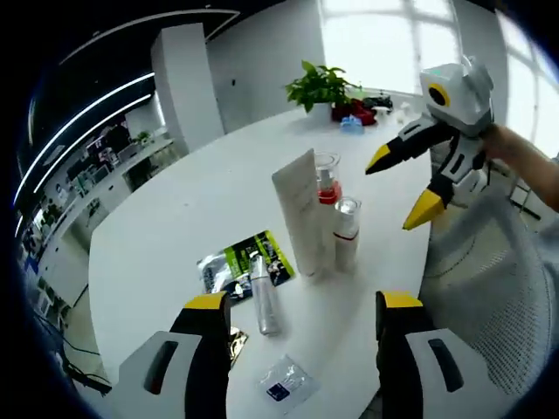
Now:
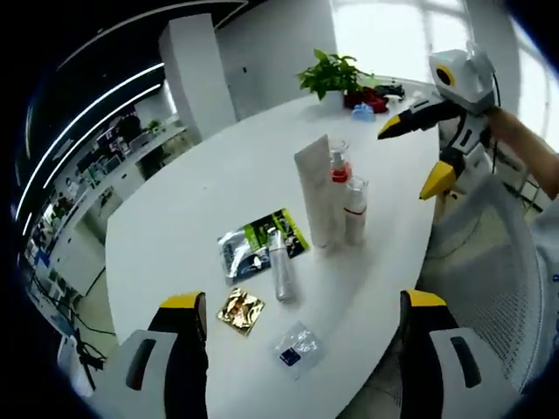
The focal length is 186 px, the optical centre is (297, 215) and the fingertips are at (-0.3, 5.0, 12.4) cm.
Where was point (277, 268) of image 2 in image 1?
[259, 298]
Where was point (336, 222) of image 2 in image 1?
[325, 247]
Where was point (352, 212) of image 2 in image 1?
[342, 237]
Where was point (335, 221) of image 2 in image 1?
[324, 246]
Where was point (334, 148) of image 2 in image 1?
[322, 165]
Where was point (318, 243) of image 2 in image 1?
[305, 272]
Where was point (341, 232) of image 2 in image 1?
[330, 258]
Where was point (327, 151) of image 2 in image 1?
[313, 169]
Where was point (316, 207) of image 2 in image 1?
[300, 232]
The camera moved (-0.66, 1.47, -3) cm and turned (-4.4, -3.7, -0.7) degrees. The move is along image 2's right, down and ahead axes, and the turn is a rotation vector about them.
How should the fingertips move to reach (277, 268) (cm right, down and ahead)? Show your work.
In image 1: (259, 298)
Lens distortion: too large to triangulate
Estimated depth: about 26.5 cm
Right of the camera: about -2.9 cm
Down from the camera: about 7.8 cm
Offset = (right, down, depth) - fingertips = (-2.9, 7.8, 26.5) - (-0.3, 5.0, 12.4) = (-2.6, 2.8, 14.1) cm
Between the fingers? no
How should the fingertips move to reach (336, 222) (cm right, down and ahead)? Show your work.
In image 1: (325, 247)
Lens distortion: too large to triangulate
Estimated depth: about 26.9 cm
Right of the camera: about 5.8 cm
Down from the camera: about 1.0 cm
Offset = (right, down, depth) - fingertips = (5.8, 1.0, 26.9) - (-0.3, 5.0, 12.4) = (6.1, -4.0, 14.5) cm
Between the fingers? no
